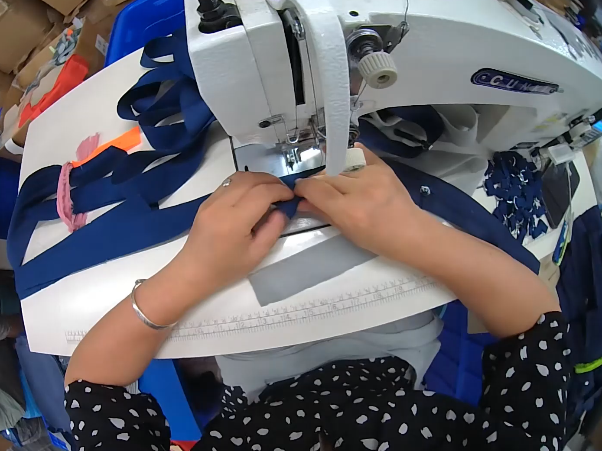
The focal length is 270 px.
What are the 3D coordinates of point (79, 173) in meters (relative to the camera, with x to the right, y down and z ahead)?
(-0.305, -0.079, 0.272)

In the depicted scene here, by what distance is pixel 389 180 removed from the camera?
222 mm

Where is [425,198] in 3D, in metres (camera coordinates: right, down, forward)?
(0.146, -0.031, 0.286)

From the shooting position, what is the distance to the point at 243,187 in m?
0.216

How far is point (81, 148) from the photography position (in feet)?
1.042

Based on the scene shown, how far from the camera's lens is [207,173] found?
303 mm

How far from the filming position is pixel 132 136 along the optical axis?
315 mm

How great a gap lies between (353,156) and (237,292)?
19.3 cm

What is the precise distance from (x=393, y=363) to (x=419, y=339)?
67mm

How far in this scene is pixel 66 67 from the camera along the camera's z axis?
0.459m

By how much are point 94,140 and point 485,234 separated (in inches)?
22.24

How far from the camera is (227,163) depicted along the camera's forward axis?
0.998 feet

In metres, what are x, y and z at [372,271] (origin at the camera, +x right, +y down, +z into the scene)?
(0.078, 0.049, 0.278)

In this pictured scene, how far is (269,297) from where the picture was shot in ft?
0.916

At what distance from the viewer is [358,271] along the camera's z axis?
279 millimetres
